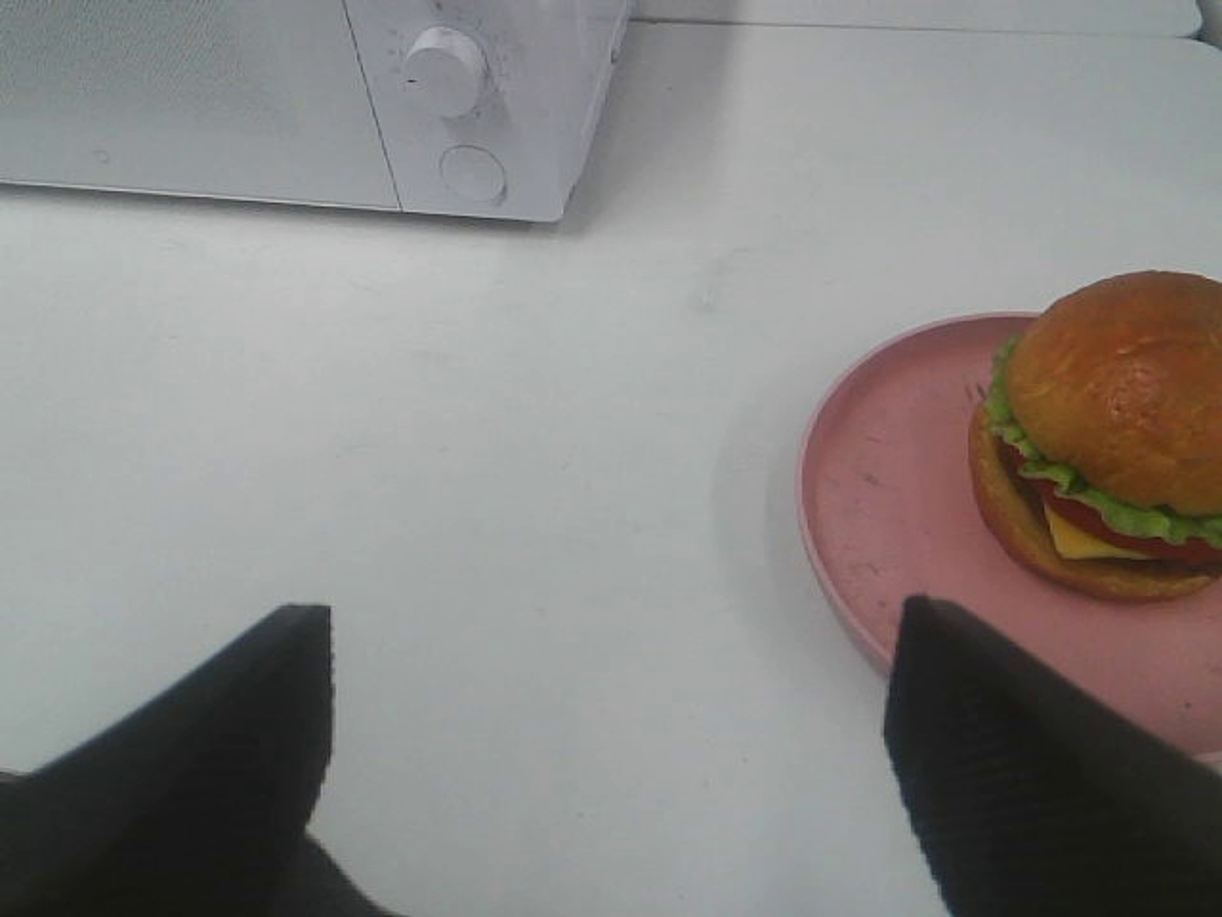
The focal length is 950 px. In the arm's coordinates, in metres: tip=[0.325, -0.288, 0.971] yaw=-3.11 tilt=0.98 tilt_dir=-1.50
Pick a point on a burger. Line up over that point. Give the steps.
Burger: pixel (1117, 430)
Where the gripper would land: below the picture
Error right in the picture ≈ 0.160 m
Error up in the picture ≈ 0.132 m
Picture right, in the arm's axes = (cos(yaw), sin(yaw)) = (cos(-3.11), sin(-3.11)) = (-1.000, -0.032)
Picture up, in the arm's axes = (-sin(yaw), cos(yaw)) = (0.032, -1.000)
Move = error right × picture right + error up × picture up = 0.160 × (-1.000, -0.032) + 0.132 × (0.032, -1.000) = (-0.156, -0.137) m
New position = tip + move = (0.325, -0.288) + (-0.156, -0.137) = (0.169, -0.425) m
Length of the move = √((-0.156)² + (-0.137)²) = 0.208 m
Lined up before moving (within 0.02 m)? 0.208 ≥ 0.02, so no
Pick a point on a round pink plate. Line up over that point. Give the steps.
Round pink plate: pixel (888, 480)
Where the gripper would land: below the picture
Error right in the picture ≈ 0.112 m
Error up in the picture ≈ 0.172 m
Picture right, in the arm's axes = (cos(yaw), sin(yaw)) = (cos(-3.11), sin(-3.11)) = (-1.000, -0.032)
Picture up, in the arm's axes = (-sin(yaw), cos(yaw)) = (0.032, -1.000)
Move = error right × picture right + error up × picture up = 0.112 × (-1.000, -0.032) + 0.172 × (0.032, -1.000) = (-0.106, -0.176) m
New position = tip + move = (0.325, -0.288) + (-0.106, -0.176) = (0.219, -0.464) m
Length of the move = √((-0.106)² + (-0.176)²) = 0.205 m
Lined up before moving (within 0.02 m)? 0.205 ≥ 0.02, so no
